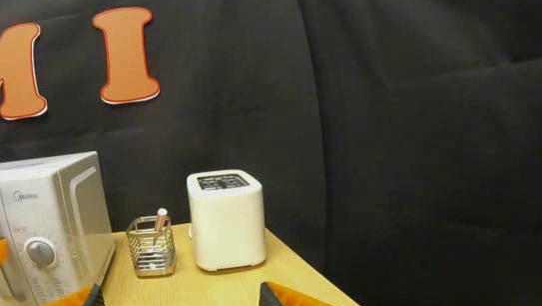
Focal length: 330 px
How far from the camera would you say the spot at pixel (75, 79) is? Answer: 71.0 centimeters
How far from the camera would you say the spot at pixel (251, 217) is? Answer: 51.1 centimeters
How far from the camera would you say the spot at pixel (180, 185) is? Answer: 83.0 centimeters
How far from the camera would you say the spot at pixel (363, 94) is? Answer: 82.2 centimeters
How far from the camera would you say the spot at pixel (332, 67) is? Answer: 89.5 centimeters
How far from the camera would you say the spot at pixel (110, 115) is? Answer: 75.3 centimeters
